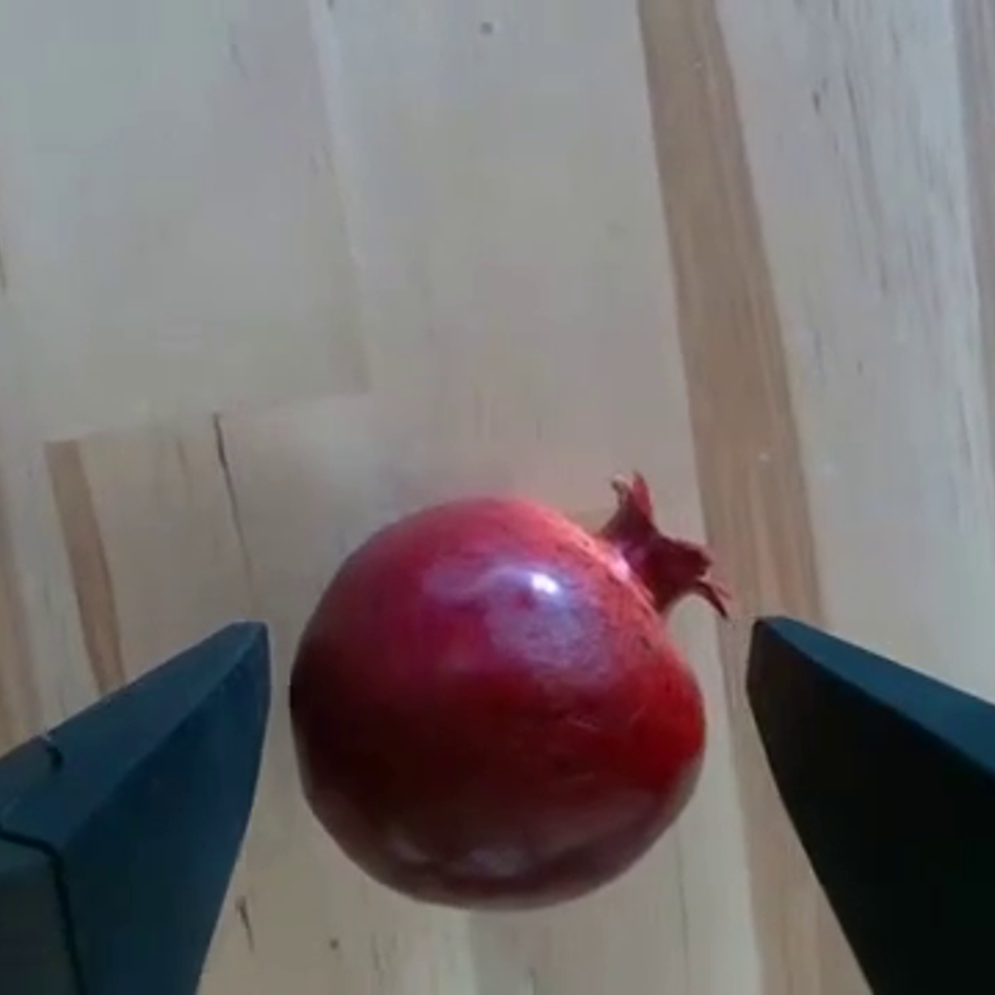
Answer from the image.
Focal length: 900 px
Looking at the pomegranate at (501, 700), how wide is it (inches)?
Around 1.9 in.
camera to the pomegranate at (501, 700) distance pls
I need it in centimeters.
Around 9.6 cm.
